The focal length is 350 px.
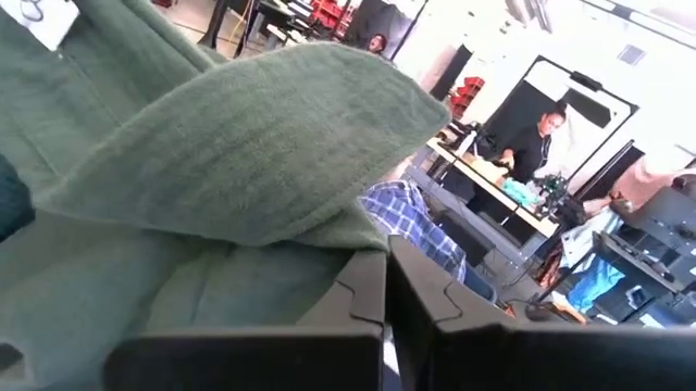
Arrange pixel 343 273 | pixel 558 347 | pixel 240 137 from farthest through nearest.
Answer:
1. pixel 240 137
2. pixel 343 273
3. pixel 558 347

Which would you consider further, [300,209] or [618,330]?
[300,209]

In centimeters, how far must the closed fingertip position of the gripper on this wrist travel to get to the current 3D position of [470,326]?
5.4

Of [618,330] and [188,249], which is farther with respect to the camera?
[188,249]

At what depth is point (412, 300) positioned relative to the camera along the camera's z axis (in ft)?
0.237

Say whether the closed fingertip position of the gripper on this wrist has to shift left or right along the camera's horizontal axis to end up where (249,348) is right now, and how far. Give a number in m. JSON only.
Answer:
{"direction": "left", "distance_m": 0.020}

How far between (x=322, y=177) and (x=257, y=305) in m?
0.041

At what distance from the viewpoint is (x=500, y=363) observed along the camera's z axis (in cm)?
3.9

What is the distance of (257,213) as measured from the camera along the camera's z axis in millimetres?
98

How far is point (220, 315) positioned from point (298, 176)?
0.045 m

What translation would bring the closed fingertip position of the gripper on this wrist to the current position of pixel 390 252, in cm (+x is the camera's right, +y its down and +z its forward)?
(0.0, -0.4, -2.0)

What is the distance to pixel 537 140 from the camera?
3451 mm

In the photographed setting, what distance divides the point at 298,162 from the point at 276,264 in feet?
0.098

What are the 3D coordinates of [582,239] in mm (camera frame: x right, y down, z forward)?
(2047, 374, 3063)

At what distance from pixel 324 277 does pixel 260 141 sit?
4.2 cm

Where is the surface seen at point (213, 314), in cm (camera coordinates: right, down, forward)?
(-3.8, 3.3, 9.9)

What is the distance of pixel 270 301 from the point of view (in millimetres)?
100

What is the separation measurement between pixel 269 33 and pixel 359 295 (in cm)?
377.7

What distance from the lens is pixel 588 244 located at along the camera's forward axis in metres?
3.069

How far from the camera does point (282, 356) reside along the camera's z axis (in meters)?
0.035

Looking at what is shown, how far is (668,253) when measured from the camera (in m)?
2.841

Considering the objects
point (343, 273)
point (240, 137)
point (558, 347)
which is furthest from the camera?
point (240, 137)

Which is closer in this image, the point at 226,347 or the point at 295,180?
the point at 226,347

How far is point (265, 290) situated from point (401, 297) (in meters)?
0.041

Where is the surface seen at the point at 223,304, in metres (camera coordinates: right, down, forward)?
(-0.035, 0.030, 0.099)

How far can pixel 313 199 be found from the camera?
96 millimetres
